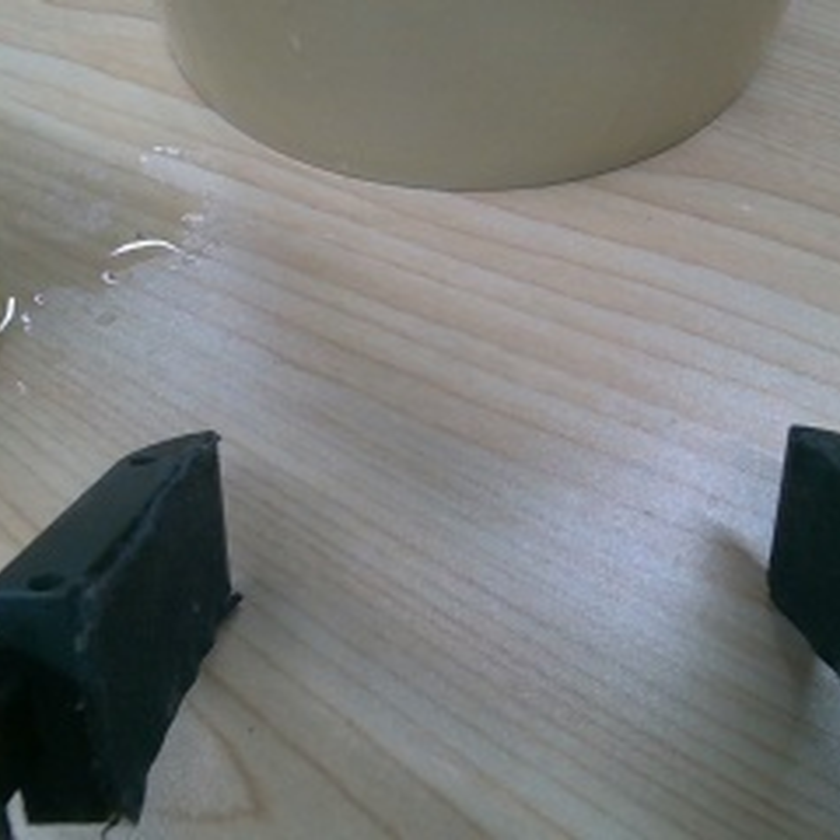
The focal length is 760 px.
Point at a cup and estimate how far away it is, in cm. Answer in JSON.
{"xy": [456, 96], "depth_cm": 12.3}
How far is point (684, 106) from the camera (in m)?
0.138
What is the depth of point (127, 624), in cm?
6.4
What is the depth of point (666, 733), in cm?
9.5
